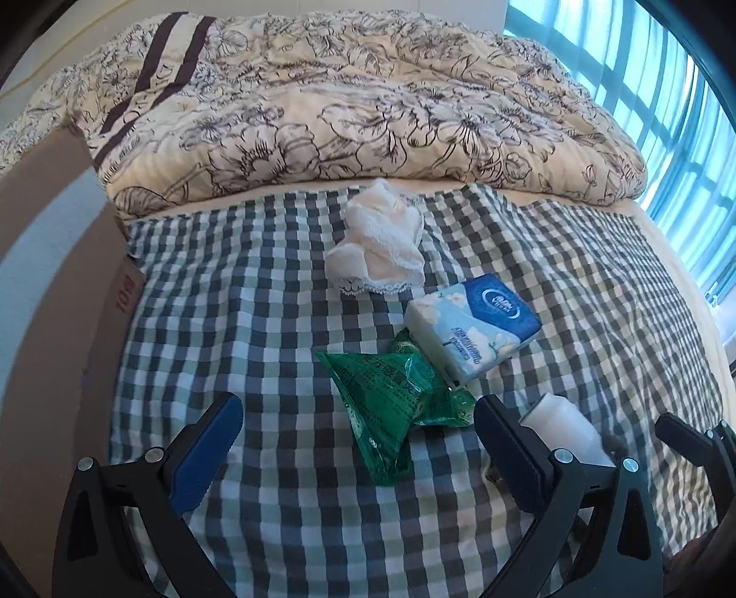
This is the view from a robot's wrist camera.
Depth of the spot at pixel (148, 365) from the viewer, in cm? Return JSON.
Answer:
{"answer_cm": 13.9}
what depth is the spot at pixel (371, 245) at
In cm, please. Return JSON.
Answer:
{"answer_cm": 15.6}
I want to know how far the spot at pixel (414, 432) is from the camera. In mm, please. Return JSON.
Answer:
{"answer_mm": 129}
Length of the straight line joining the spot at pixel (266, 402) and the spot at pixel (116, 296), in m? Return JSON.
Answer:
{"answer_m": 0.122}
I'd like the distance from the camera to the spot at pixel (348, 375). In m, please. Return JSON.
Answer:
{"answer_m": 0.115}
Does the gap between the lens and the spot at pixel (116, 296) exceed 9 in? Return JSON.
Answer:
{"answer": false}
